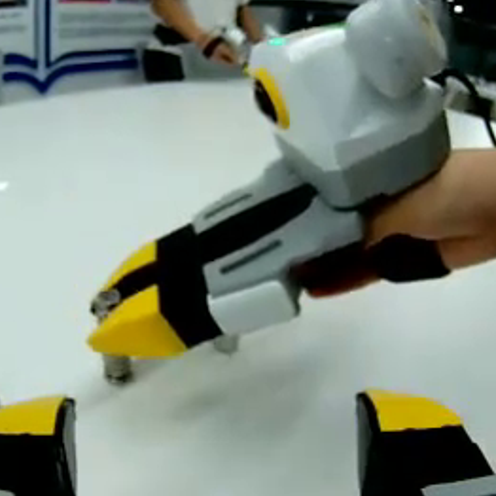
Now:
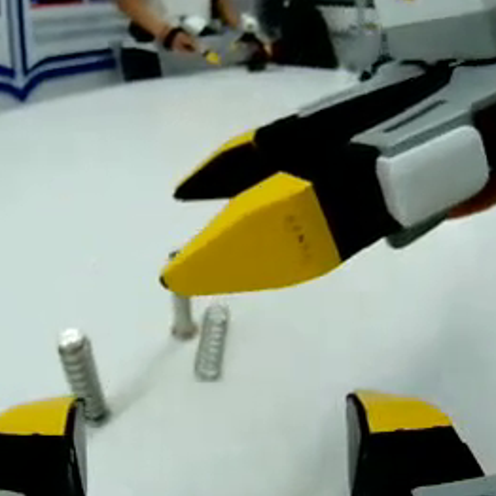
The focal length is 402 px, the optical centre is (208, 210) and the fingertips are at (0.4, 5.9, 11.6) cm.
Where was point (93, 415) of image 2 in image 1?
[117, 374]
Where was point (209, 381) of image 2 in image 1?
[224, 355]
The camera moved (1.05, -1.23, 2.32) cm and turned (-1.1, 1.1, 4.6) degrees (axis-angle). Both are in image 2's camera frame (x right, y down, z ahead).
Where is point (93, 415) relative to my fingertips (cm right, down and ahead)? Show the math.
In image 1: (117, 374)
Lens distortion: too large to triangulate
Estimated depth: about 18.1 cm
Right of the camera: about -5.9 cm
Down from the camera: about 10.5 cm
From the fingertips = (right, down, depth) - fingertips = (-5.9, 10.5, 18.1) - (0.4, 5.9, 11.6) = (-6.3, 4.6, 6.5) cm
Between the fingers? no
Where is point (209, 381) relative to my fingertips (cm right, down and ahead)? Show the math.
In image 1: (224, 355)
Lens distortion: too large to triangulate
Estimated depth: about 21.0 cm
Right of the camera: about 0.0 cm
Down from the camera: about 9.5 cm
From the fingertips = (right, down, depth) - fingertips = (0.0, 9.5, 21.0) - (0.4, 5.9, 11.6) = (-0.4, 3.6, 9.4) cm
Between the fingers? no
